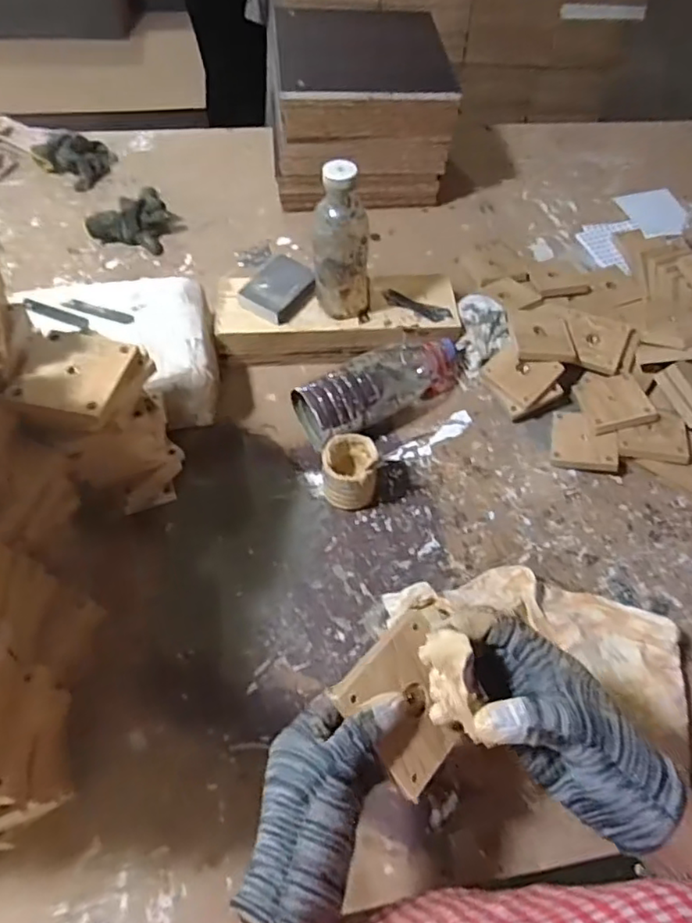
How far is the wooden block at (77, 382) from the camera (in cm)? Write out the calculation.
Edge pixels: (4, 390), (143, 390)
Actual span across the line of sight ≈ 11.8 cm
Apparent span = 143 − 4 = 139 px
Focal length ≈ 600 px
Depth = focal length × actual span ÷ apparent span = 600 × 11.8 ÷ 139 = 50.9 cm
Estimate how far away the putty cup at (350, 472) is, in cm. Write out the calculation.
Edge pixels: (352, 433), (352, 512)
Actual span across the line of sight ≈ 9.4 cm
Apparent span = 512 − 433 = 79 px
Depth = focal length × actual span ÷ apparent span = 600 × 9.4 ÷ 79 = 71.4 cm
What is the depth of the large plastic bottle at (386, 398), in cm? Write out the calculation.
Edge pixels: (300, 425), (457, 342)
Actual span across the line of sight ≈ 23.8 cm
Apparent span = √((457 − 300)² + (425 − 342)²) = 178 px
Depth = focal length × actual span ÷ apparent span = 600 × 23.8 ÷ 178 = 80.2 cm
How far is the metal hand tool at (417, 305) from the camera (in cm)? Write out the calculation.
Edge pixels: (381, 292), (453, 318)
Actual span across the line of sight ≈ 11.0 cm
Apparent span = √((453 − 381)² + (318 − 292)²) = 77 px
Depth = focal length × actual span ÷ apparent span = 600 × 11.0 ÷ 77 = 85.7 cm
